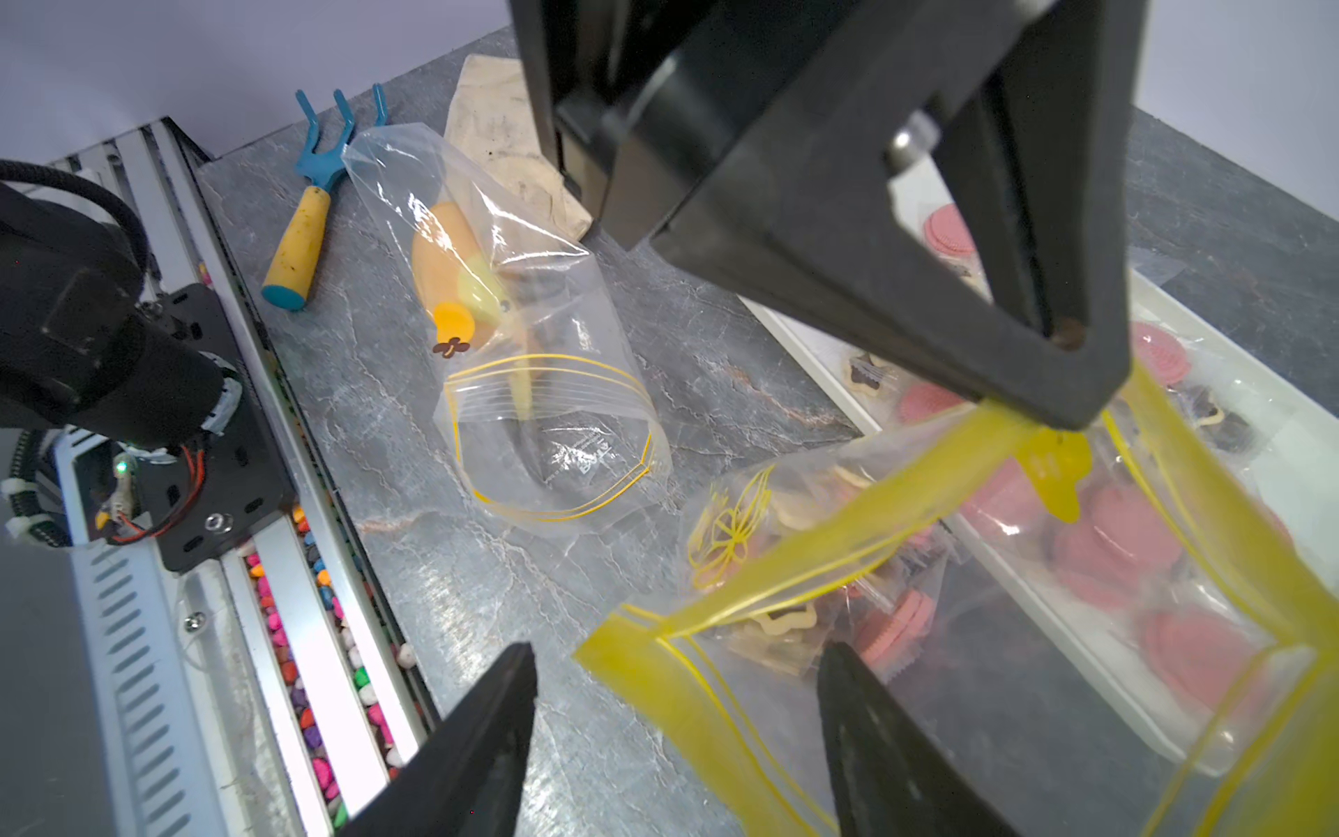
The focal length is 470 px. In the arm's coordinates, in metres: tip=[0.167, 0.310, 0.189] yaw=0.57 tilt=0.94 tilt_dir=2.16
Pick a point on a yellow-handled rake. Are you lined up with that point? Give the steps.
Yellow-handled rake: at (305, 232)
Where the gripper would land, going straight down: (682, 669)
Error right in the picture ~ -0.288 m
Error up in the picture ~ 0.272 m
Picture right, in the arm's axes = (cos(yaw), sin(yaw)) = (cos(0.57), sin(0.57)) = (0.842, 0.540)
Picture up, in the arm's axes = (-sin(yaw), cos(yaw)) = (-0.540, 0.842)
Move = error right * picture right + error up * picture up = -0.288 * (0.842, 0.540) + 0.272 * (-0.540, 0.842) = (-0.389, 0.074) m
New position = tip + move = (0.167, 0.310) + (-0.389, 0.074) = (-0.222, 0.384) m
Distance to move = sqrt((-0.389)**2 + 0.074**2) = 0.396 m
Lined up (within 0.02 m)? 0.396 >= 0.02, so no
